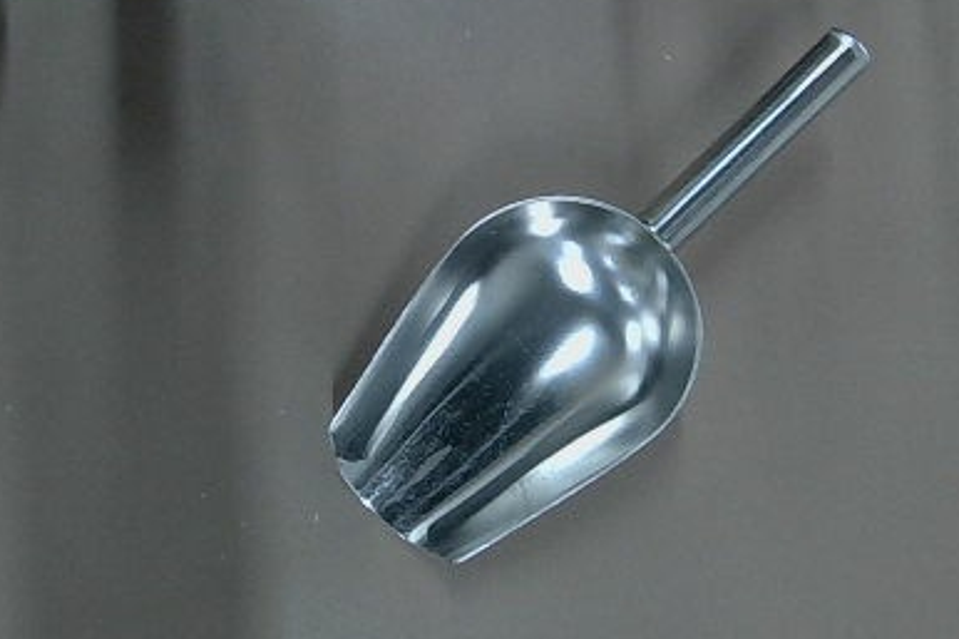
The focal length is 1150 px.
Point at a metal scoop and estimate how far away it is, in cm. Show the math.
Location: (542, 354)
Edges: (381, 514), (855, 40)
Size in pixels = √((855 - 381)² + (514 - 40)²) = 670 px
True size ≈ 23.8 cm
Depth = focal length × true size / size in pixels = 1150 × 23.8 / 670 = 40.9 cm
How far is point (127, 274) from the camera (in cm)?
44.6
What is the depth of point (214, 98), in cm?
44.9
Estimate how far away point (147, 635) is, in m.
0.439
